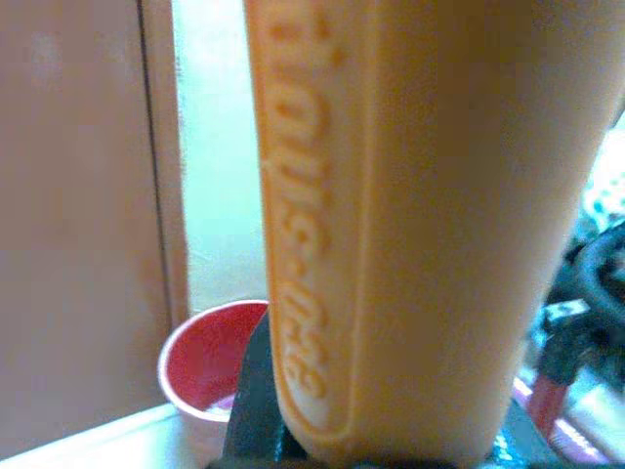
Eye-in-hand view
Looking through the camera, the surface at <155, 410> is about 781 millimetres away.
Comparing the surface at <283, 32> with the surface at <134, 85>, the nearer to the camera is the surface at <283, 32>.
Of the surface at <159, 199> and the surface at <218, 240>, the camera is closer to the surface at <159, 199>.
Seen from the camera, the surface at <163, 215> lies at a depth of 647 millimetres.
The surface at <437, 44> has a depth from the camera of 38 millimetres.
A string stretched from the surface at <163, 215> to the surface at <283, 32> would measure 651 millimetres.
